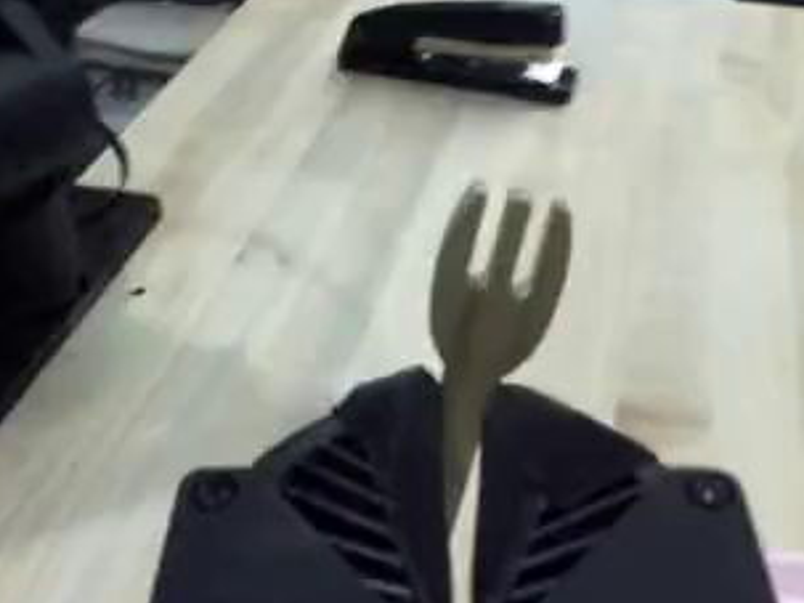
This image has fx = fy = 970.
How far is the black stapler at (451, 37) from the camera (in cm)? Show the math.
True span ≈ 15.1 cm
Endpoints: (352, 21), (551, 53)
Span in the image = sqrt((551 - 352)^2 + (53 - 21)^2) = 202 px
Distance from the camera = focal length * true span / span in the image = 970 * 15.1 / 202 = 72.5 cm
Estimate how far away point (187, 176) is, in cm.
63.4
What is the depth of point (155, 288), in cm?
54.7
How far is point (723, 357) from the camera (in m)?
0.510
